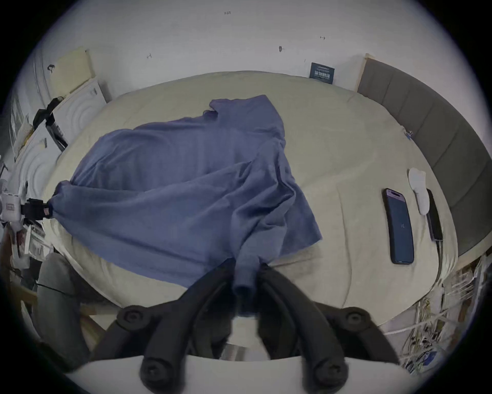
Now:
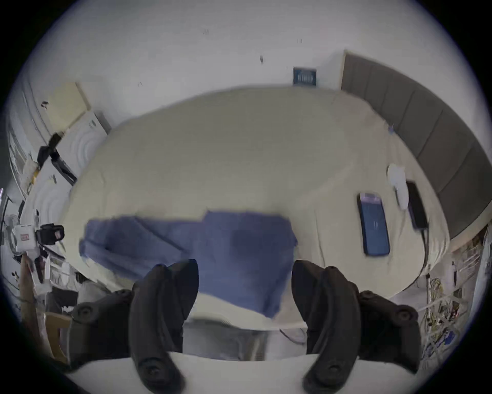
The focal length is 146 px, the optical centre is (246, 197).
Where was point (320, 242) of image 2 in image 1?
[346, 238]
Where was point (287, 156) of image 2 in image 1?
[306, 134]
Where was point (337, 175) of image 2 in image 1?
[361, 163]
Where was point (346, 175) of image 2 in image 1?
[369, 166]
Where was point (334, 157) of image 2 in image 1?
[357, 145]
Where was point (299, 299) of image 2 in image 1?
on the gripper
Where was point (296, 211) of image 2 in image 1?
[318, 194]
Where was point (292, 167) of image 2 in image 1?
[312, 145]
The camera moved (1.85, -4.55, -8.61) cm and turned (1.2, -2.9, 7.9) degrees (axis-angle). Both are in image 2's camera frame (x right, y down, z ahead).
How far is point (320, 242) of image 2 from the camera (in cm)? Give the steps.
Match in image 1: (346, 238)
Lens distortion: too large to triangulate
Estimated depth ~ 25.3 cm
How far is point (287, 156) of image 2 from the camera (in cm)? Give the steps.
Match in image 1: (306, 134)
Lens distortion: too large to triangulate
Estimated depth ~ 37.3 cm
